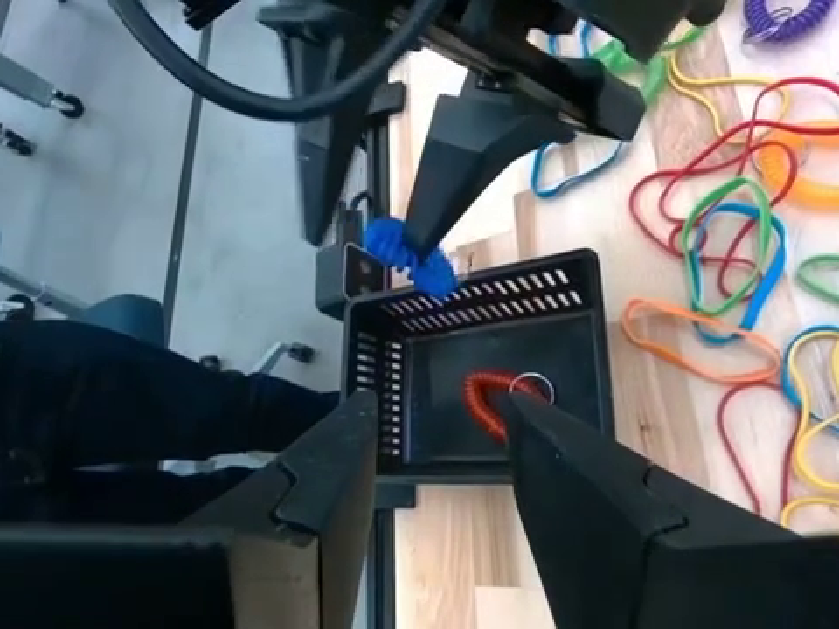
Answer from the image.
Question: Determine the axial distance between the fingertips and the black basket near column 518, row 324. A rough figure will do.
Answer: roughly 23 cm

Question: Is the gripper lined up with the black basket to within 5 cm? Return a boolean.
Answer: false

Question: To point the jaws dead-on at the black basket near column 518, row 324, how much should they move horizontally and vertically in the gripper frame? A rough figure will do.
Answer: right 7 cm / down 7 cm

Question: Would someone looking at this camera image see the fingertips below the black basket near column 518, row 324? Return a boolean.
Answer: true

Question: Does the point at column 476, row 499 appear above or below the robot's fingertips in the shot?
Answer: below

